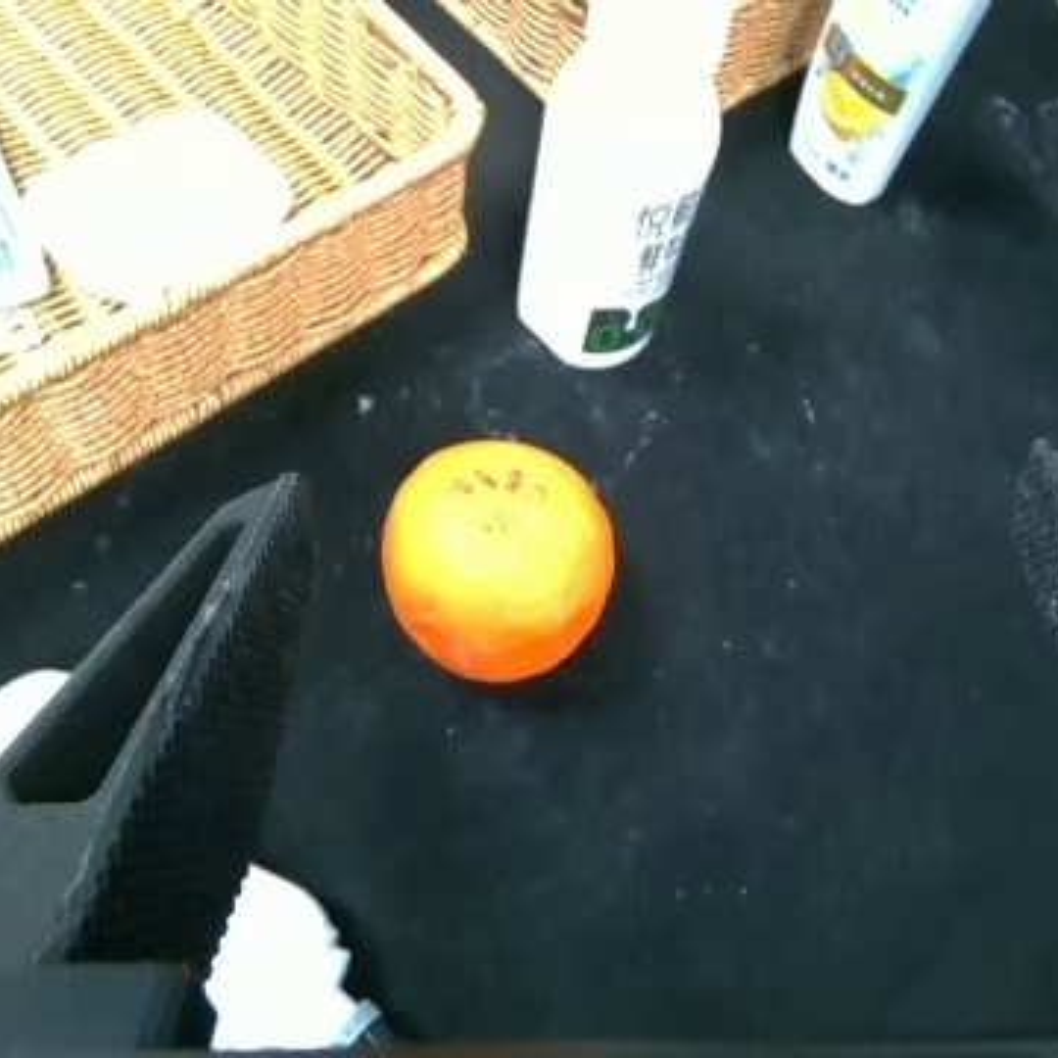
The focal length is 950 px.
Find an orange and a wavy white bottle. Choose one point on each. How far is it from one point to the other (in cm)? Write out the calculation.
Orange: pixel (498, 530), depth ~ 27.0 cm
Wavy white bottle: pixel (636, 113), depth ~ 29.1 cm
Offset in the image plane ~ 13.4 cm
Depth offset = 29.1 - 27.0 = 2.1 cm
Total distance = sqrt(offset in the image plane**2 + depth offset**2) = sqrt(13.4**2 + 2.1**2) = 13.6 cm
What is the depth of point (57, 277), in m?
0.346
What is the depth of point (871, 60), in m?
0.397
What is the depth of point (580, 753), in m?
0.315
